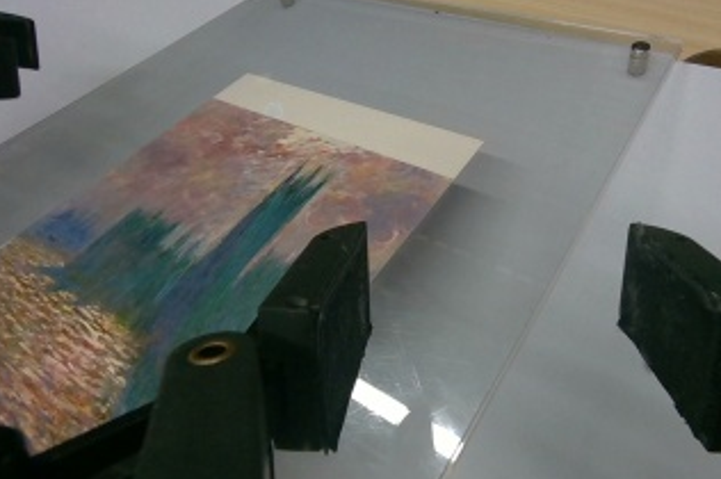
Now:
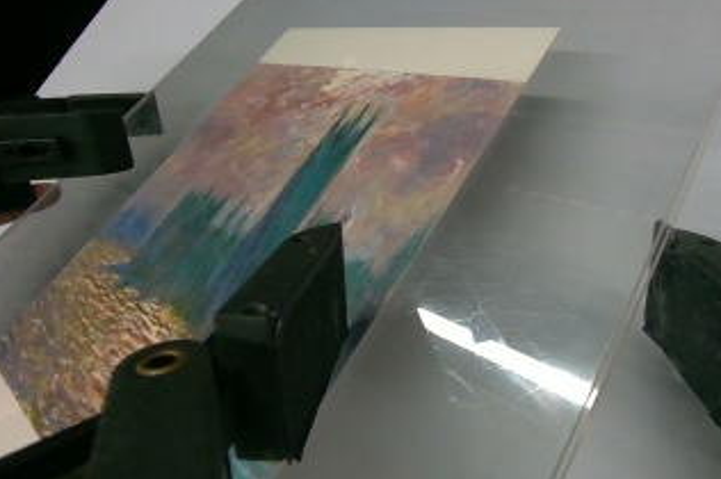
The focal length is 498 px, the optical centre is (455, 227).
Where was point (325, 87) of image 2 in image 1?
[281, 140]
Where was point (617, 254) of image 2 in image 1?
[501, 320]
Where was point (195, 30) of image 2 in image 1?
[132, 35]
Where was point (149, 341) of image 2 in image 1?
[90, 344]
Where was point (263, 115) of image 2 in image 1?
[218, 151]
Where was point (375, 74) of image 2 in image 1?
[329, 140]
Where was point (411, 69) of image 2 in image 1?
[361, 144]
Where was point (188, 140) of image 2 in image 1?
[134, 157]
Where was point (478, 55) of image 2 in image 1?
[418, 147]
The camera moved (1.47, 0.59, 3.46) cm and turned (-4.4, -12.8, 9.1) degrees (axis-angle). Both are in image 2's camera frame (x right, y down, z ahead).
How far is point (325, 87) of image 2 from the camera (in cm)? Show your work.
Match in image 1: (281, 140)
Lens distortion: small
Without the rotation = (281, 140) rotated by (4.4, 12.8, -9.1) degrees = (383, 125)
Parallax in x = 383 - 325 = 58 px
Pixels from centre = 383 - 455 = -72 px
Depth = (focal length · move right - pixels from centre · move ahead) / parallax = (498 · 1.47 - (-72) · 3.46) / 58 = (732.06 - (-249.12)) / 58 = 981.18 / 58 = 16.9 cm
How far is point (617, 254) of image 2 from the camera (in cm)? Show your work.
Match in image 1: (501, 320)
Lens distortion: small
Without the rotation = (501, 320) rotated by (4.4, 12.8, -9.1) degrees = (628, 267)
Parallax in y = 267 - 254 = 13 px
Pixels from centre = 267 - 227 = 40 px
Depth = (focal length · move down - pixels from centre · move ahead) / parallax = (498 · 0.59 - 40 · 3.46) / 13 = (293.82 - 138.4) / 13 = 155.42 / 13 = 12.0 cm
